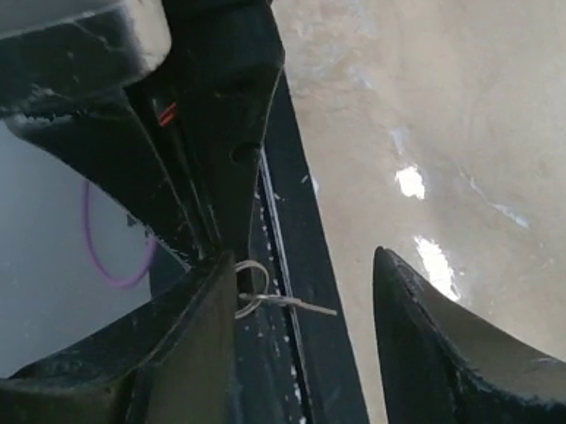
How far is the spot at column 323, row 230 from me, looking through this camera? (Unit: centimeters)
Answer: roughly 39.3 centimeters
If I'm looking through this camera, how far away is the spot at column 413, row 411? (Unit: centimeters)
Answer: roughly 8.9 centimeters
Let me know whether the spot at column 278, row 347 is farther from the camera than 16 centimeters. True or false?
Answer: true
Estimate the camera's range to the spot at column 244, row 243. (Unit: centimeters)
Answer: roughly 16.8 centimeters
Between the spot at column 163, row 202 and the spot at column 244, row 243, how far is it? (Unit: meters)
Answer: roughly 0.030 meters
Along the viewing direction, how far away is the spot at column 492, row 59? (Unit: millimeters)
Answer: roughly 360 millimeters
